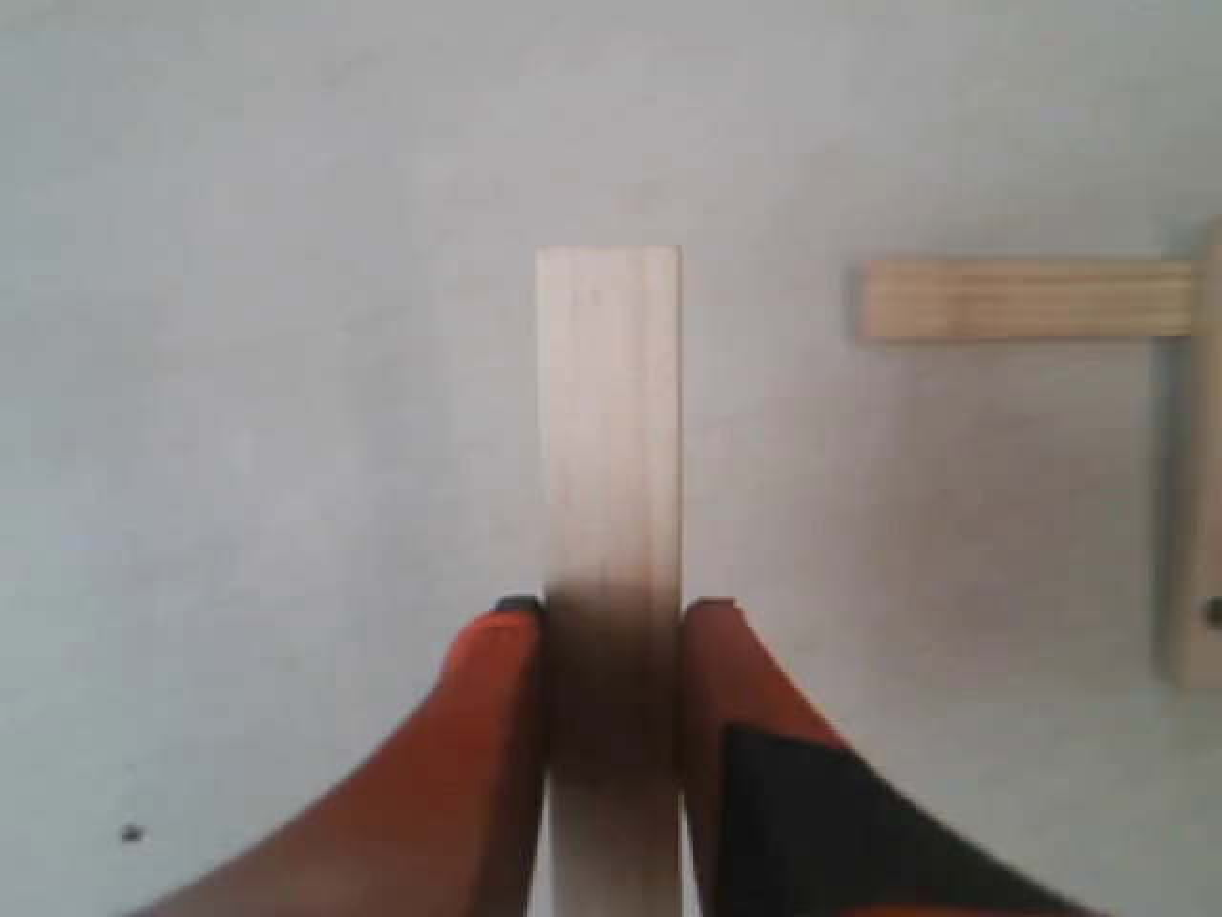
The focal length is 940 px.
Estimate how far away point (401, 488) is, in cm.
20.2
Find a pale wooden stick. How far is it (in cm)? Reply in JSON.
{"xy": [608, 300], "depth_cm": 10.3}
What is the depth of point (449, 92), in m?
0.20
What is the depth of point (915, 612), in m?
0.22
